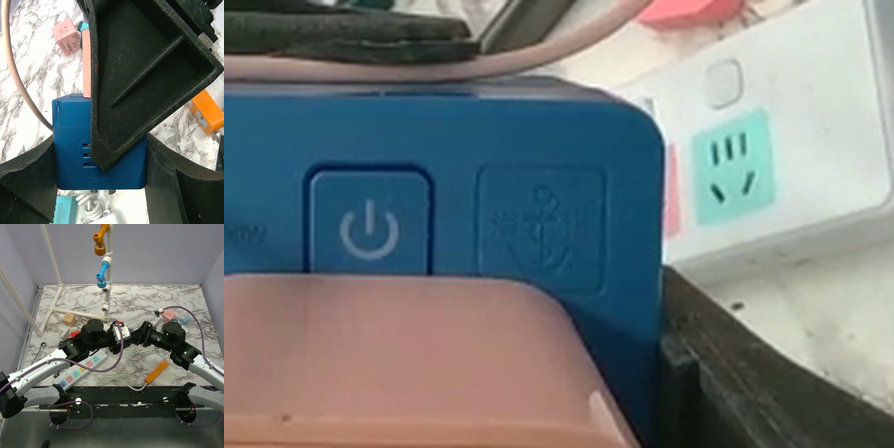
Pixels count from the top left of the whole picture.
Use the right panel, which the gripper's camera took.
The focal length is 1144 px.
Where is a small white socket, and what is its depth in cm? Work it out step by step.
Location: (802, 149)
Endpoints: (755, 28), (830, 254)
Size in the image = sqrt((830 - 755)^2 + (254 - 28)^2) = 238 px
Actual size ≈ 8.0 cm
Distance = focal length * actual size / size in the image = 1144 * 8.0 / 238 = 38.5 cm
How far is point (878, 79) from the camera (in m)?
0.349
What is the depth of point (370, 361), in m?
0.091
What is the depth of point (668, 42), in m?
0.470
